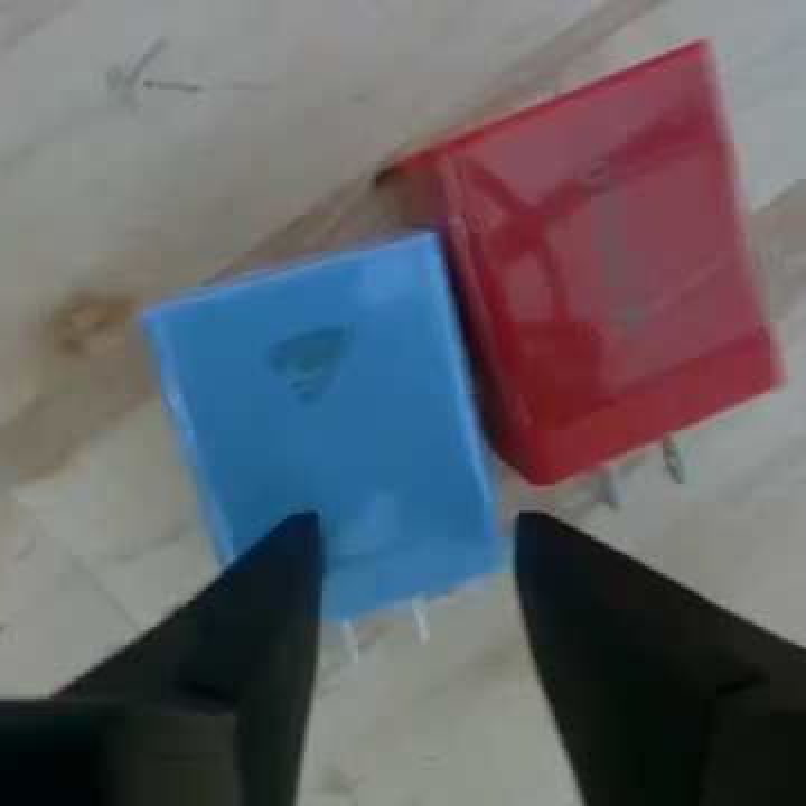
To grasp the blue charger at (307, 354), what opening width is needed (cm)? Just the number.
4.3
Is the breadth of the red charger at (580, 200) smaller than 2.4 centimetres? True or false?
false
Tell me the distance from the viewpoint to the red charger at (580, 200). I need it in cm. Just the number.
10.5
